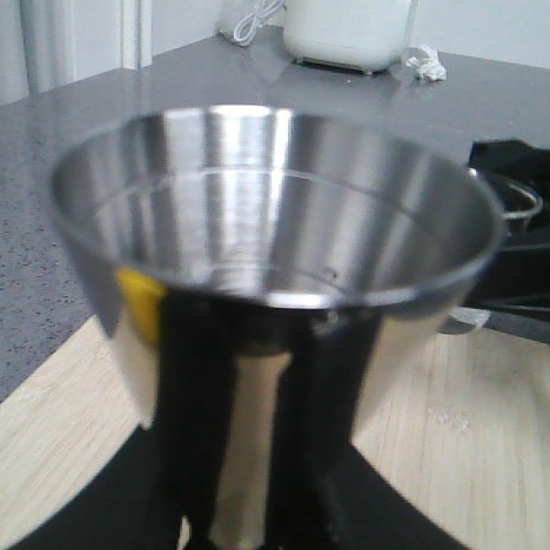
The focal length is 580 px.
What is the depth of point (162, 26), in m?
0.936
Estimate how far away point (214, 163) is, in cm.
11.3
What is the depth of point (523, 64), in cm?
116.7
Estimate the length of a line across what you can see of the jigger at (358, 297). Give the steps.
Real size ~ 5.4 cm
Endpoints: (124, 377), (495, 251)
Apparent size = sqrt((495 - 124)**2 + (377 - 251)**2) = 392 px
